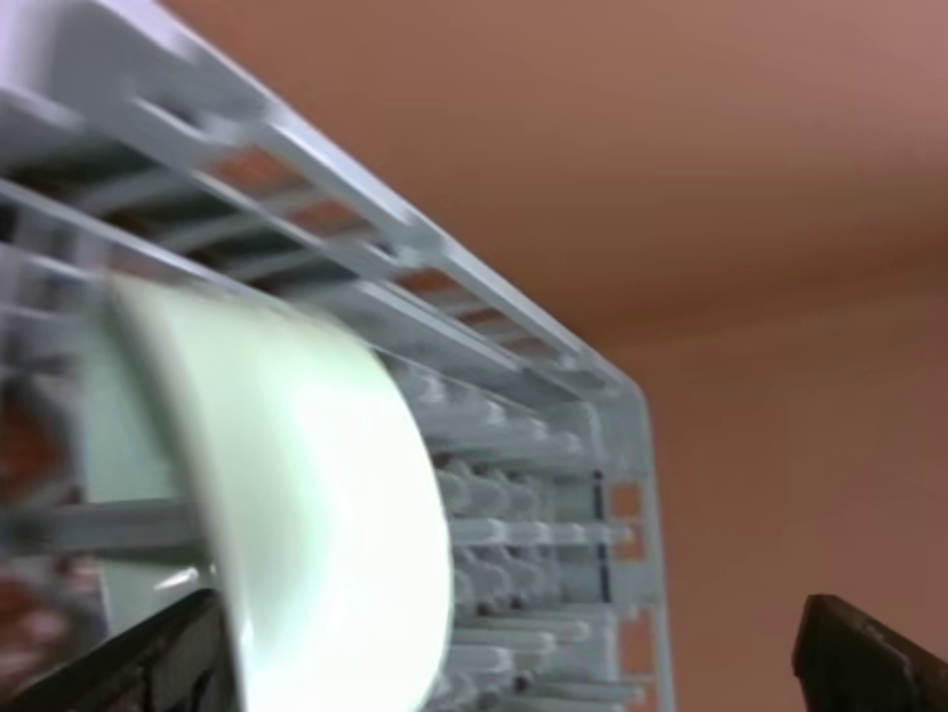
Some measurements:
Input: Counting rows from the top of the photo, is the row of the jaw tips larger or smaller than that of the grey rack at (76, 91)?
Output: The row number is larger for the jaw tips.
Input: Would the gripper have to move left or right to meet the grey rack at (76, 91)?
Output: I'd say left.
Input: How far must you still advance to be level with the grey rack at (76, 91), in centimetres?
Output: Around 9.0 centimetres to go.
